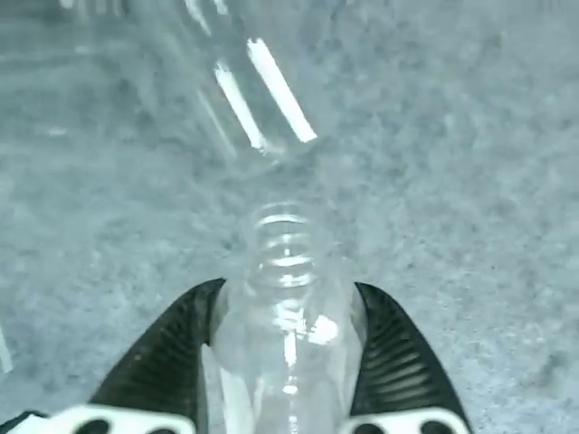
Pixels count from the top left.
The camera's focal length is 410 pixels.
(1) I'd like to know the distance between the spot at (x=507, y=240) and the spot at (x=79, y=117). (Unit: mm)
Solution: About 185 millimeters.
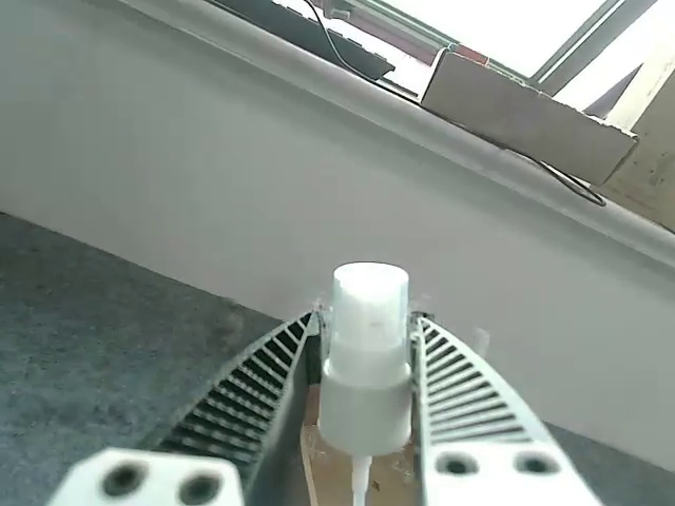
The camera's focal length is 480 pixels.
(2) I'd like to know the distance between the spot at (x=166, y=154) and the spot at (x=465, y=440). (Unit: mm)
Solution: About 441 millimeters.
